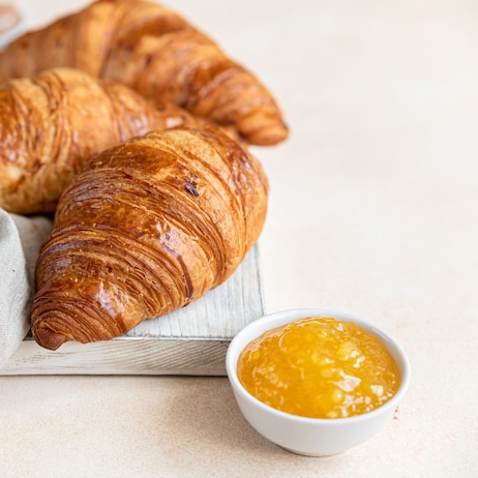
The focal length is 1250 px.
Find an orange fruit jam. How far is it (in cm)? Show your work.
Position in the image: (320, 368)
Edge pixels: (239, 364), (398, 375)
Apparent span = √((398 − 239)² + (375 − 364)²) = 159 px
Real span ≈ 6.3 cm
Depth = focal length × real span / apparent span = 1250 × 6.3 / 159 = 49.5 cm
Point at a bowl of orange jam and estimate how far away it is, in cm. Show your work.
Position in the image: (316, 379)
Edge pixels: (227, 368), (405, 389)
Apparent span = √((405 − 227)² + (389 − 368)²) = 179 px
Real span ≈ 7.1 cm
Depth = focal length × real span / apparent span = 1250 × 7.1 / 179 = 49.6 cm
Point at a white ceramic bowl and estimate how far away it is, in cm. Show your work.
Position in the image: (303, 426)
Edge pixels: (227, 370), (390, 418)
Apparent span = √((390 − 227)² + (418 − 370)²) = 170 px
Real span ≈ 6.7 cm
Depth = focal length × real span / apparent span = 1250 × 6.7 / 170 = 49.3 cm
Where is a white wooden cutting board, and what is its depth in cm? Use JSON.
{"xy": [162, 337], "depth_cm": 54.1}
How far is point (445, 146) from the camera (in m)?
0.742
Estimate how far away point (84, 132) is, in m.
0.605
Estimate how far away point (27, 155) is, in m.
0.601
